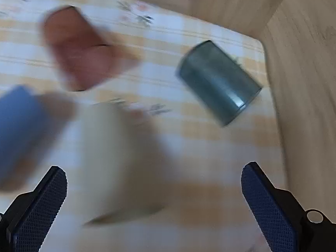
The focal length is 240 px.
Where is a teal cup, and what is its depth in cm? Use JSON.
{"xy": [217, 81], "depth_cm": 27.5}
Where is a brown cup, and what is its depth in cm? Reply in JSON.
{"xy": [78, 50], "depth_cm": 24.1}
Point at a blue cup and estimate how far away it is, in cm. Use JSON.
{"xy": [0, 135], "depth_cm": 18.2}
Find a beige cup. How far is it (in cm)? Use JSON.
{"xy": [113, 158], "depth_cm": 19.1}
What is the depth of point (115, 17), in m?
0.364
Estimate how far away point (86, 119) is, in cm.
22.4
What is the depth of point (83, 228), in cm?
21.1
